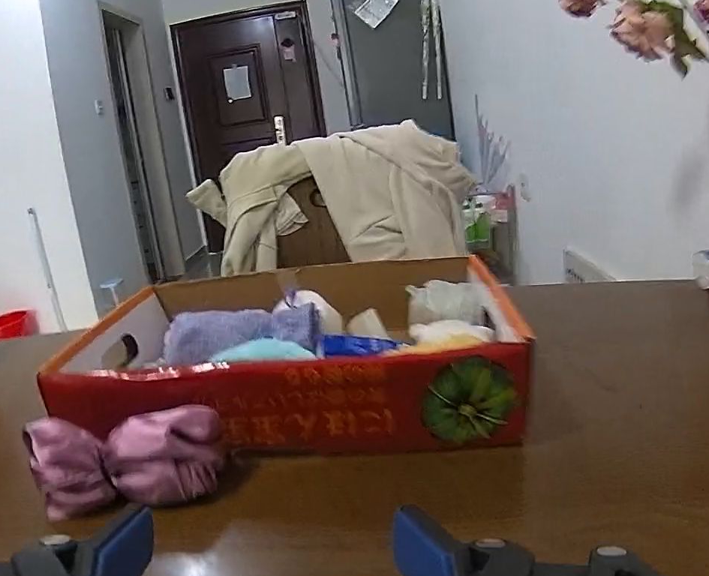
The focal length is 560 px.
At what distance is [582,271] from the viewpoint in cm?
139.3

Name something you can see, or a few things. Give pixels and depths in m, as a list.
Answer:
- dark brown door (246,91): 4.567 m
- red bucket (2,325): 2.621 m
- grey fridge (389,52): 2.883 m
- dark brown wooden table (648,481): 0.289 m
- beige coat (386,194): 1.147 m
- chair (311,233): 1.178 m

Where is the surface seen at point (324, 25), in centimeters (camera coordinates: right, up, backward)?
(-18.3, 224.8, -437.2)

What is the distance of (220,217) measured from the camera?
1.230 meters

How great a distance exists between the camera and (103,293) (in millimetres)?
2859

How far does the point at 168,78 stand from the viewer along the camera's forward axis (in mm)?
4313

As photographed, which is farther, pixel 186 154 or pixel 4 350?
pixel 186 154

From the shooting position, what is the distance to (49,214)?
2608mm

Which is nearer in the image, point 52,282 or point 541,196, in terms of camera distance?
point 541,196

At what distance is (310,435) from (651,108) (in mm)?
952

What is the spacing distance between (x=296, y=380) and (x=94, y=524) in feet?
0.506

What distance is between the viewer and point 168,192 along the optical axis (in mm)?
4116

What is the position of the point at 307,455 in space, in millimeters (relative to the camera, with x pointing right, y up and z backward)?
(-29, -108, -349)

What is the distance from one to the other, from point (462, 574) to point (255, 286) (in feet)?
1.605

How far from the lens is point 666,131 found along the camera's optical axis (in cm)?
88.7

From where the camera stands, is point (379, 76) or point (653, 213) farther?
point (379, 76)

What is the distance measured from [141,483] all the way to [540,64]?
1.593 m

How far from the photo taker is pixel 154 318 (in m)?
0.540
